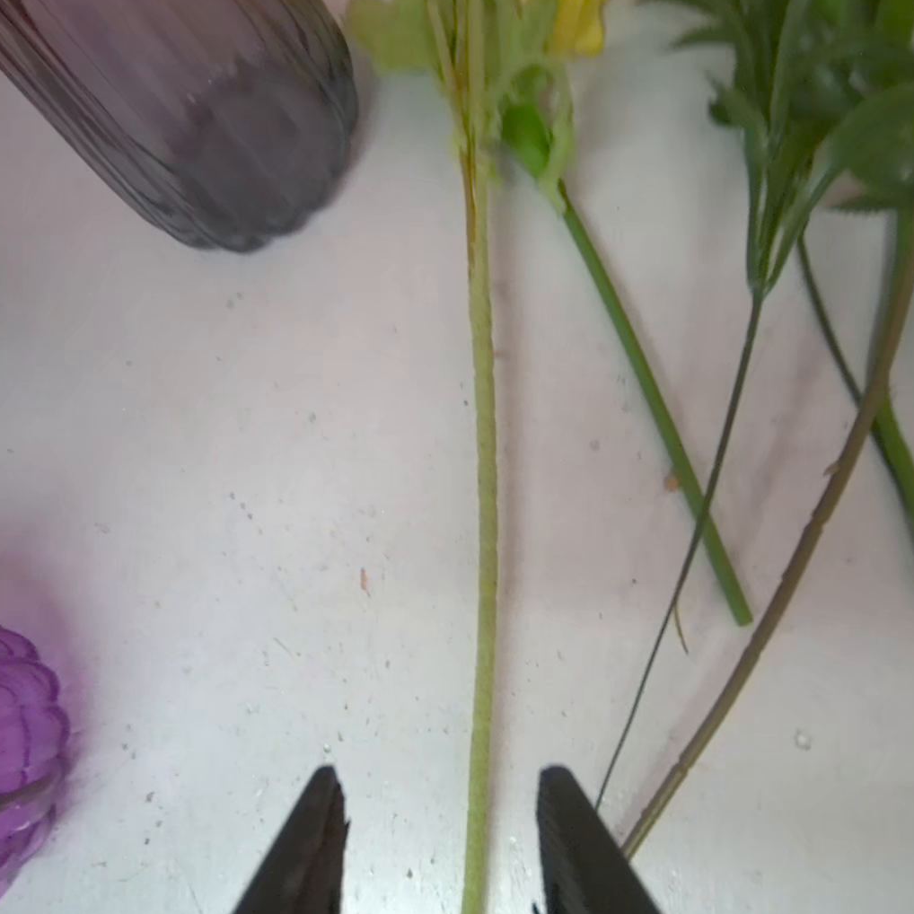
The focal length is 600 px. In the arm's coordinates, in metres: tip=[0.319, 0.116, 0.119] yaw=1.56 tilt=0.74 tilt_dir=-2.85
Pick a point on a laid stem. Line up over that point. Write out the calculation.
Laid stem: pixel (482, 442)
Spot straight below the gripper: (529, 704)
Offset right in the picture ≈ -0.011 m
Offset up in the picture ≈ 0.079 m
Picture right, in the arm's axes = (cos(yaw), sin(yaw)) = (cos(1.56), sin(1.56)) = (0.011, 1.000)
Picture up, in the arm's axes = (-sin(yaw), cos(yaw)) = (-1.000, 0.011)
Move = offset right × picture right + offset up × picture up = -0.011 × (0.011, 1.000) + 0.079 × (-1.000, 0.011) = (-0.079, -0.010) m
Goal = tip + move = (0.319, 0.116) + (-0.079, -0.010) = (0.240, 0.106) m
Distance to move = √((-0.079)² + (-0.010)²) = 0.080 m
Lined up already (within 0.02 m)? 0.080 ≥ 0.02, so no
